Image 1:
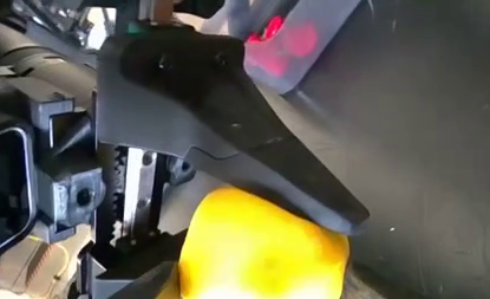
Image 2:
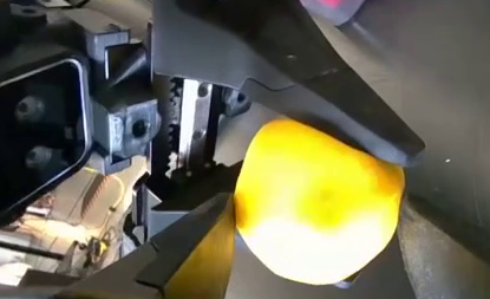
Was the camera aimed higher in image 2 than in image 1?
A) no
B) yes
A)
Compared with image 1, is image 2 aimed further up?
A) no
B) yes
A)
